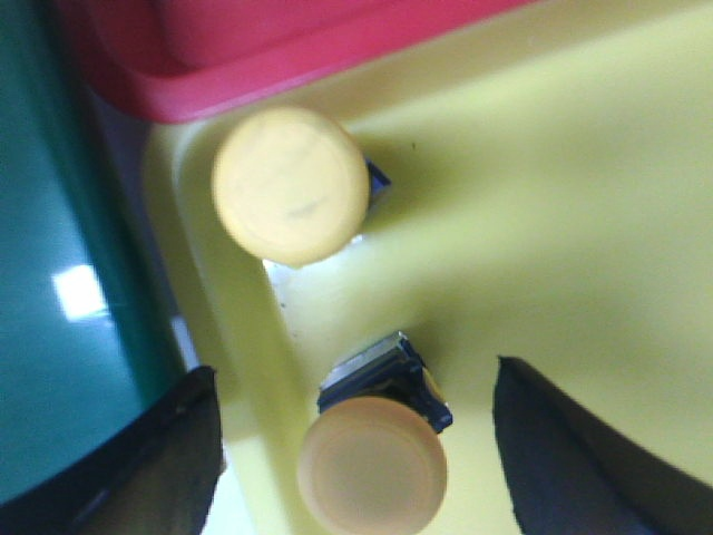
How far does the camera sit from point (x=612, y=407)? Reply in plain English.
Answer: The distance between the lens and point (x=612, y=407) is 20.5 centimetres.
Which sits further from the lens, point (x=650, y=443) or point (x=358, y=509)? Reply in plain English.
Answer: Ranking point (x=358, y=509) and point (x=650, y=443) by depth, the farther comes out as point (x=650, y=443).
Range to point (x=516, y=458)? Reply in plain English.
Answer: Along the camera's viewing axis, point (x=516, y=458) is 10.3 centimetres out.
